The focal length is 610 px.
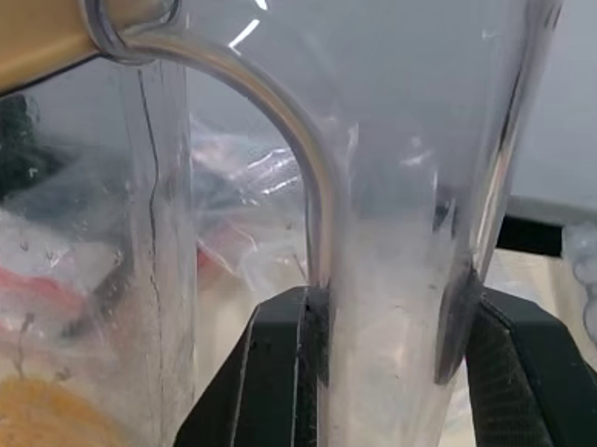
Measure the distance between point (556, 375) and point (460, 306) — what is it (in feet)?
0.066

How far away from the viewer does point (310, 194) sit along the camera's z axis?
0.081 meters

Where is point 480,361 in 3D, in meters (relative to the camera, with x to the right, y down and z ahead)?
(0.025, 0.019, 0.083)

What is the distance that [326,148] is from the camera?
0.076 metres

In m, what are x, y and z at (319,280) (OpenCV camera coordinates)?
(0.003, 0.008, 0.085)

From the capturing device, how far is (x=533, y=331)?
0.069 m

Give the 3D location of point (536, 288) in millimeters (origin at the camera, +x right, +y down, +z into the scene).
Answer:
(172, 47, 440)

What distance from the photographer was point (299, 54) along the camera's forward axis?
2.88 inches

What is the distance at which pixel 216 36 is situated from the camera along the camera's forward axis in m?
0.070

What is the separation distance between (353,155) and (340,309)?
21 mm

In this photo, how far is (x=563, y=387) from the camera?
6.5cm

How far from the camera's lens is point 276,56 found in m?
0.072

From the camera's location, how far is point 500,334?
74 mm

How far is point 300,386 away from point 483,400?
0.036m

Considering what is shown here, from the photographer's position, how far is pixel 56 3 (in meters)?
0.068
